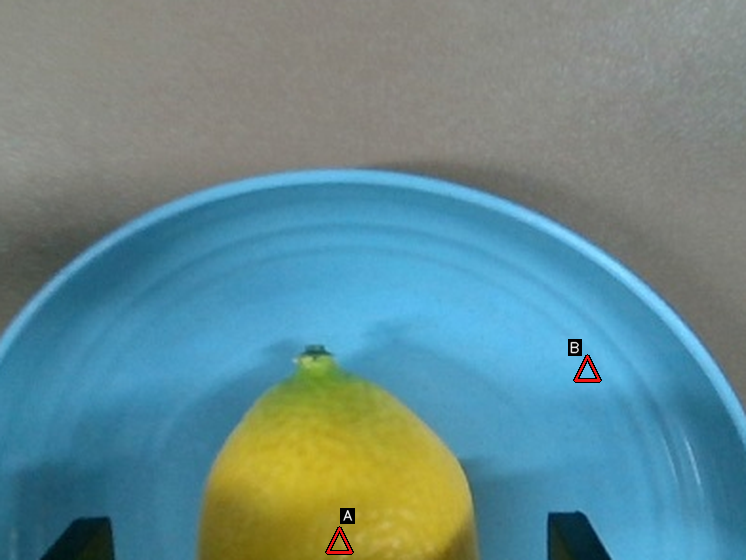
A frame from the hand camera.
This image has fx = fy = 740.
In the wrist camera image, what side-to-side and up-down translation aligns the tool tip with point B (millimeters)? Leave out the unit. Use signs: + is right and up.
(59, 32)
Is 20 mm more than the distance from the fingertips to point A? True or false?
false
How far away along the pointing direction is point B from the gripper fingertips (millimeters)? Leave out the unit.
12
